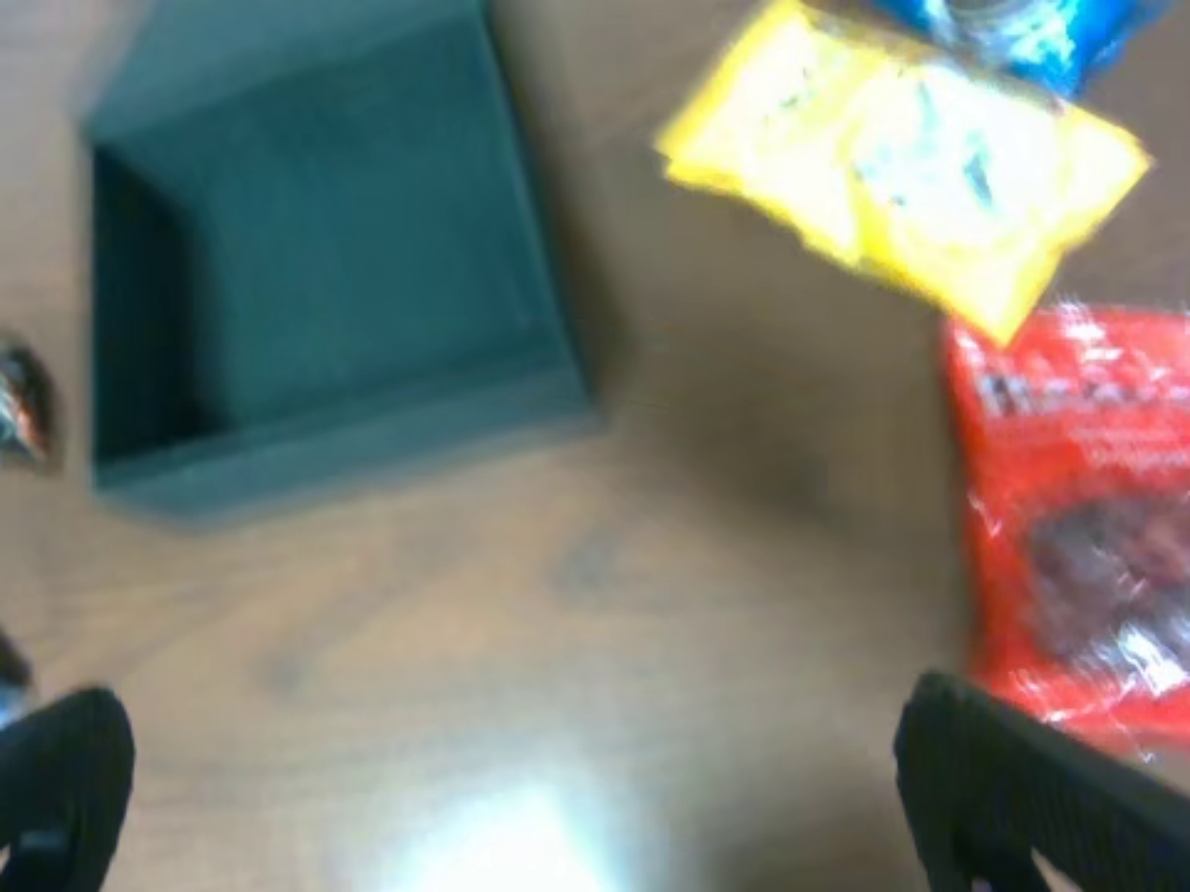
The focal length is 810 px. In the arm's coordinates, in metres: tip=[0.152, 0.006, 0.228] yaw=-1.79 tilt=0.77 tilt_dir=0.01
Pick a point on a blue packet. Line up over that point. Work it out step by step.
Blue packet: pixel (1047, 38)
Going straight down, the gripper lands at: (634, 715)
Offset right in the image: about 0.186 m
Offset up in the image: about 0.272 m
Image right, in the arm's axes = (cos(yaw), sin(yaw)) = (cos(-1.79), sin(-1.79)) = (-0.217, -0.976)
Image up, in the arm's axes = (-sin(yaw), cos(yaw)) = (0.976, -0.217)
Move = offset right * image right + offset up * image up = 0.186 * (-0.217, -0.976) + 0.272 * (0.976, -0.217) = (0.225, -0.241) m
Goal = tip + move = (0.152, 0.006) + (0.225, -0.241) = (0.377, -0.235) m
Distance to move = sqrt(0.225^2 + (-0.241)^2) = 0.330 m
Lined up before moving (within 0.02 m)? 0.330 >= 0.02, so no
